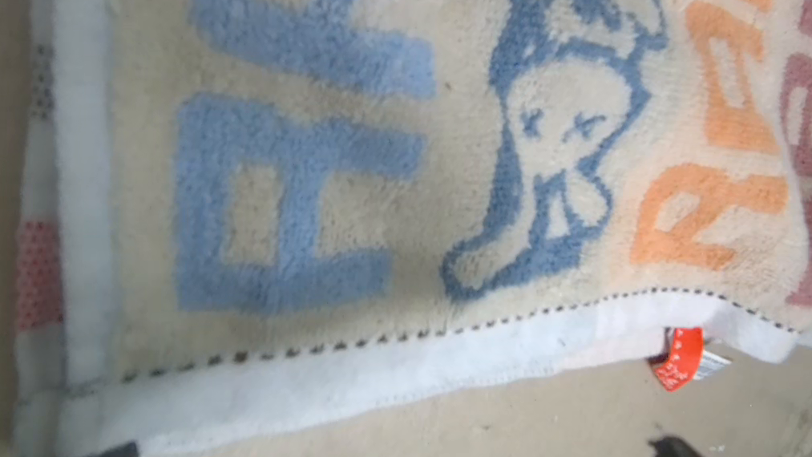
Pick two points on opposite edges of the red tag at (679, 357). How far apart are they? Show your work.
Physical span: about 2.3 cm
Edges: (660, 383), (702, 328)
Span in the image = sqrt((702 - 660)^2 + (383 - 328)^2) = 69 px
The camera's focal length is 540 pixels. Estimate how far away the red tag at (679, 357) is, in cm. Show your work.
Distance from the camera = focal length * physical span / span in the image = 540 * 2.3 / 69 = 18.0 cm
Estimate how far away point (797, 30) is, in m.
0.172
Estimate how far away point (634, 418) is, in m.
0.188
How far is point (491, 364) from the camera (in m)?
0.130
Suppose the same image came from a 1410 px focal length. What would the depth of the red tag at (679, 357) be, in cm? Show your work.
Distance from the camera = focal length * physical span / span in the image = 1410 * 2.3 / 69 = 47.0 cm
